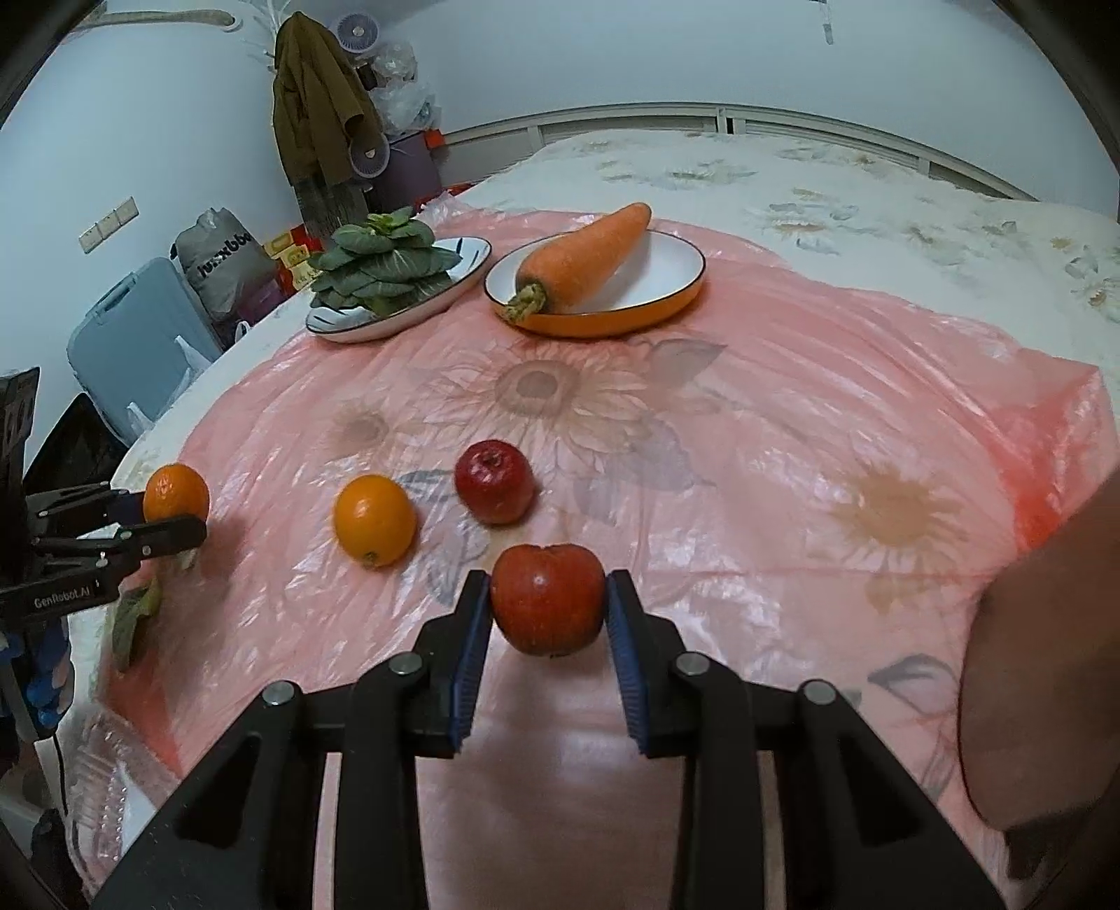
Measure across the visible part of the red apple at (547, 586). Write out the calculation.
Actual size: about 2.9 cm
Edge pixels: (547, 545), (547, 656)
Apparent size = 656 - 545 = 111 px
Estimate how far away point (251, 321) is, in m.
1.171
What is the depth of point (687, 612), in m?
0.142
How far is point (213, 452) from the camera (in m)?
0.262
